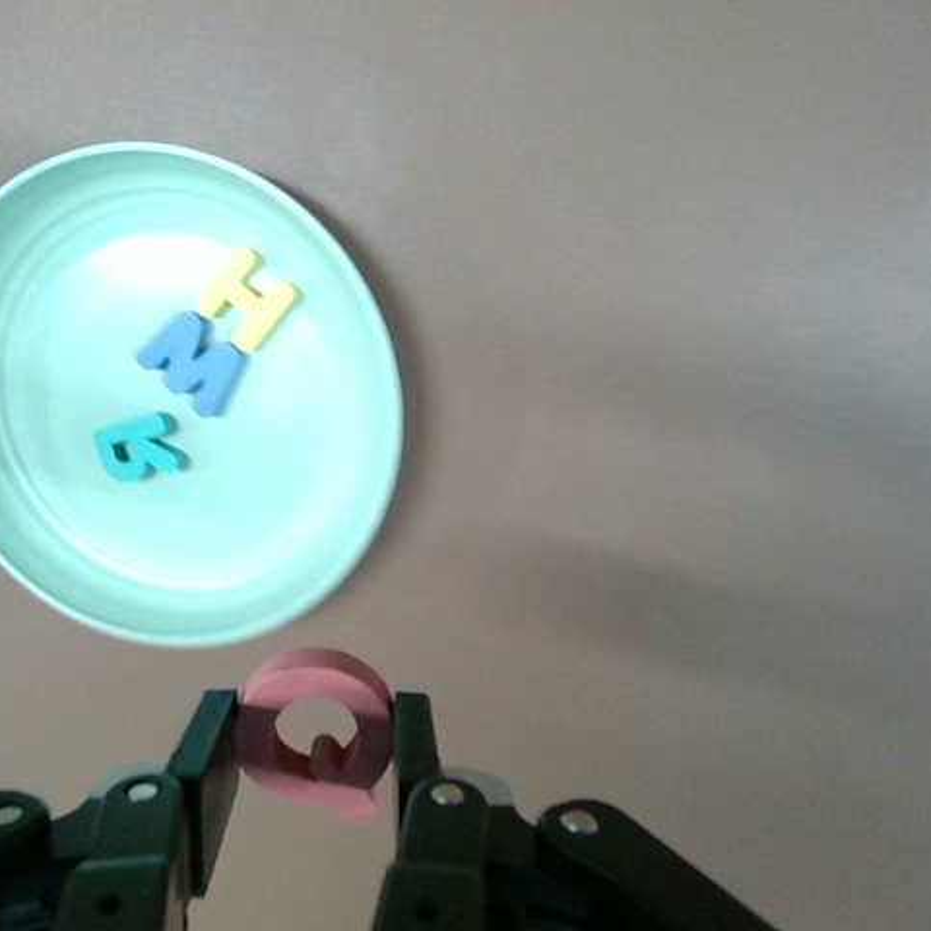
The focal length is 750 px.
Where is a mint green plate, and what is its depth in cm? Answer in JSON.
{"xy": [103, 243], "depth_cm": 30.0}
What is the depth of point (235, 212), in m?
0.285
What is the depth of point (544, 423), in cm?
29.5
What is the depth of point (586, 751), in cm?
32.9
